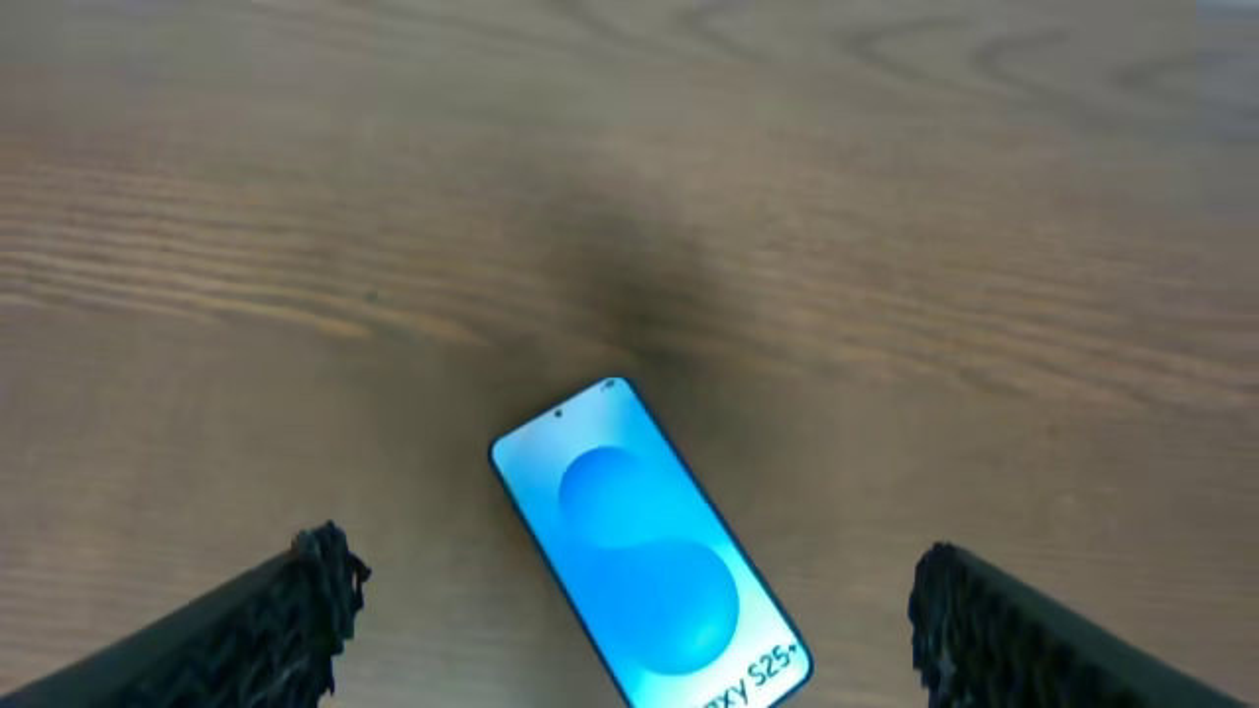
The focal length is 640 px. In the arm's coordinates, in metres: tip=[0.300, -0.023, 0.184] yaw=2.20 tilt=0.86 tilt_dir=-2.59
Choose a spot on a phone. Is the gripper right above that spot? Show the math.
Phone: pixel (697, 640)
Spot straight below the gripper: (588, 609)
Gap right in the picture ≈ 0.045 m
Gap up in the picture ≈ -0.012 m
Picture right, in the arm's axes = (cos(yaw), sin(yaw)) = (cos(2.20), sin(2.20)) = (-0.589, 0.808)
Picture up, in the arm's axes = (-sin(yaw), cos(yaw)) = (-0.808, -0.589)
Move = gap right × picture right + gap up × picture up = 0.045 × (-0.589, 0.808) + (-0.012) × (-0.808, -0.589) = (-0.017, 0.043) m
New position = tip + move = (0.300, -0.023) + (-0.017, 0.043) = (0.283, 0.020) m
Length of the move = √((-0.017)² + 0.043²) = 0.046 m
Lined up (within 0.02 m)? 0.046 ≥ 0.02, so no
